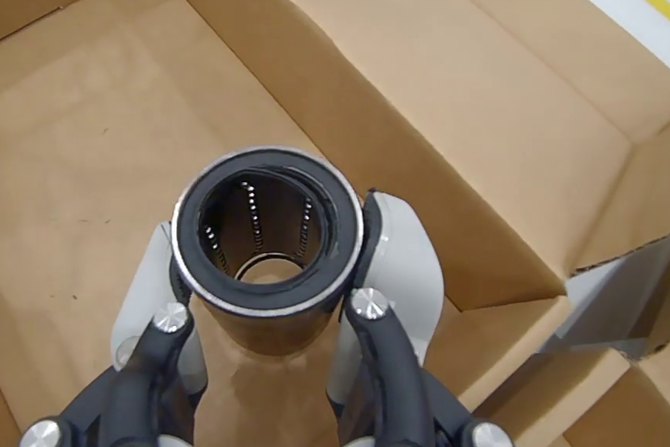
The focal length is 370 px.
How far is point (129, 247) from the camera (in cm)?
19.4
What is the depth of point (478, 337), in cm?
13.9
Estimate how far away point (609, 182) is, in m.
0.175
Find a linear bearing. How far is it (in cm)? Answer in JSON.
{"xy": [273, 313], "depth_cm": 9.3}
